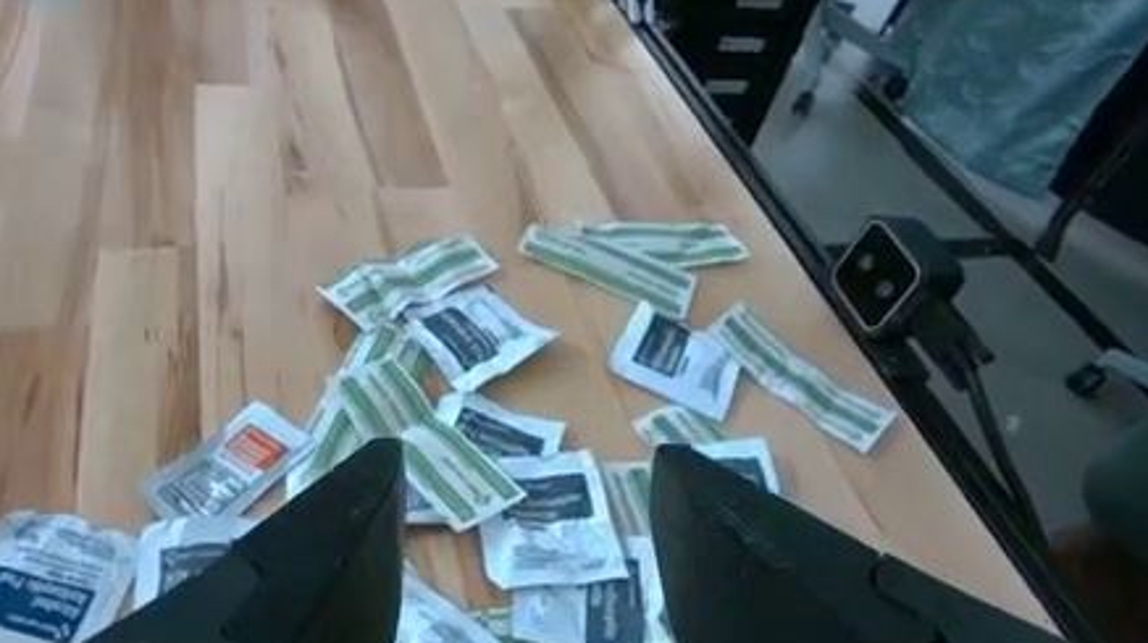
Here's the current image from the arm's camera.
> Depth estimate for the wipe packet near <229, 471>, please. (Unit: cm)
31.8 centimeters
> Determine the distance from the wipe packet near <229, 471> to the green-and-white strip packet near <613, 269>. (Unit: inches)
8.6 inches
